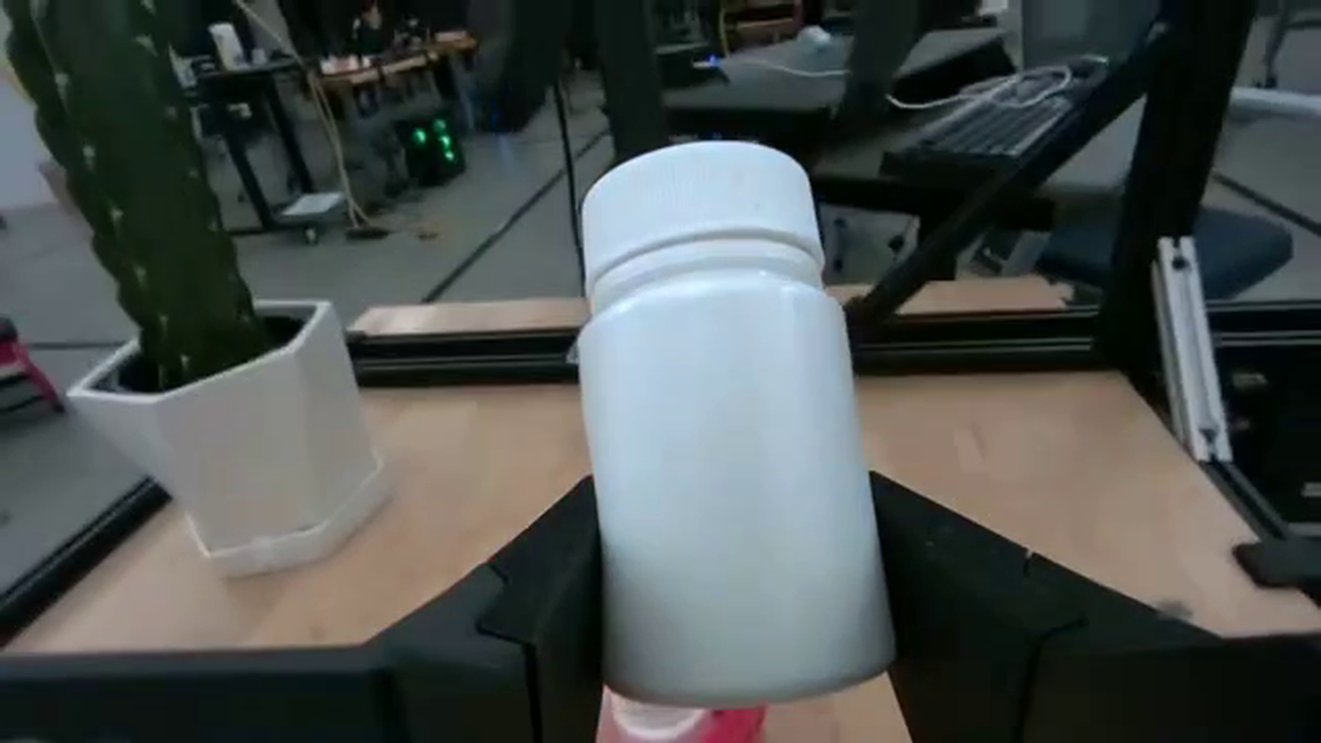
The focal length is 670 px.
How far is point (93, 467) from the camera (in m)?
2.060
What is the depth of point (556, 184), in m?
4.489
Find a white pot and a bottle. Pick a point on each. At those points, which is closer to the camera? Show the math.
White pot: pixel (250, 440), depth ~ 38.6 cm
Bottle: pixel (739, 545), depth ~ 7.6 cm
Depths: 7.6 < 38.6
Closer: bottle
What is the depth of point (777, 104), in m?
0.866
